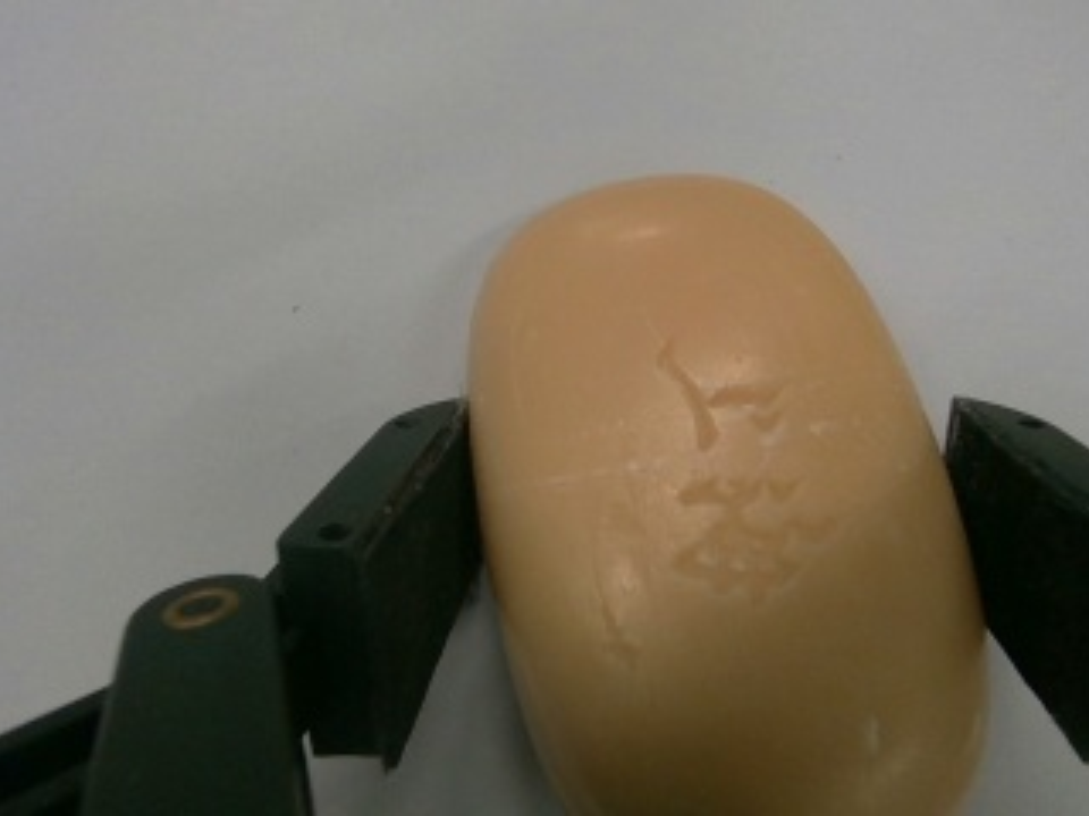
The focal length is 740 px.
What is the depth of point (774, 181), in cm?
12.7
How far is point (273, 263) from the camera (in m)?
0.118
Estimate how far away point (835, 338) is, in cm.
8.3
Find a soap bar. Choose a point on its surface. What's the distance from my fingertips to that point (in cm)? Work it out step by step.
Where the fingertips would meet: pixel (696, 457), depth ~ 11.4 cm
Soap bar: pixel (736, 589), depth ~ 7.1 cm
Forward = object depth - fingertip depth = 7.1 - 11.4 = -4.3 cm
Right of the fingertips ~ 0.0 cm
Down from the fingertips ~ 1.0 cm
Distance = sqrt(forward**2 + right**2 + down**2) = sqrt((-4.3)**2 + 0.0**2 + 1.0**2) = 4.4 cm
